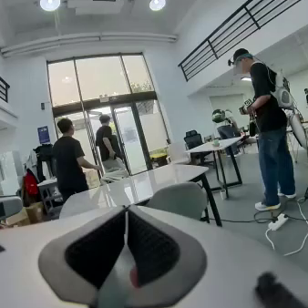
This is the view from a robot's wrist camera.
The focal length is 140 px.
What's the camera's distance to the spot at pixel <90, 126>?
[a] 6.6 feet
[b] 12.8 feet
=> [b] 12.8 feet
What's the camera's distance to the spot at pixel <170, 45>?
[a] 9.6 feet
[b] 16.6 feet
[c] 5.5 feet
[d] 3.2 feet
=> [b] 16.6 feet
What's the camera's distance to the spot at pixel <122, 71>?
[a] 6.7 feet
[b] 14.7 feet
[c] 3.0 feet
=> [b] 14.7 feet
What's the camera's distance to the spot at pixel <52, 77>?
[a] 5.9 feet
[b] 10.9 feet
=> [b] 10.9 feet
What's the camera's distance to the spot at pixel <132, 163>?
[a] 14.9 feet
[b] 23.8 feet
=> [a] 14.9 feet
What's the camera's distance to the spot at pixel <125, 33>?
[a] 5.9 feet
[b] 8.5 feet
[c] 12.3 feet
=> [c] 12.3 feet
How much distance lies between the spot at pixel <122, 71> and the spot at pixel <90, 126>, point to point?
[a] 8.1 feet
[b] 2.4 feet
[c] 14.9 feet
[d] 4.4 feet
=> [a] 8.1 feet
